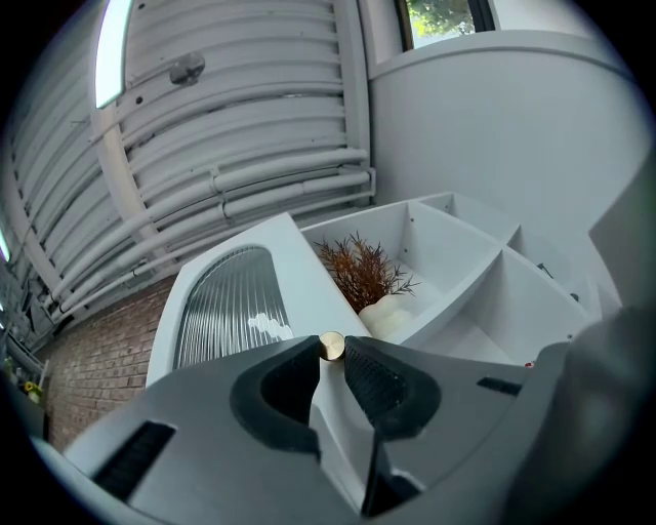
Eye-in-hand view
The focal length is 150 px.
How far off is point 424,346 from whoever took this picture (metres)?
0.339 metres.

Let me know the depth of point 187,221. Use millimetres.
699 millimetres.

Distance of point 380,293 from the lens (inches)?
12.0 inches.

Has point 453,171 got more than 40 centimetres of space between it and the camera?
Yes.

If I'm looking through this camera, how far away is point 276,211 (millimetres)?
951 millimetres.

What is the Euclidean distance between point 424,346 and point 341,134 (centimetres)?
154.3 centimetres.

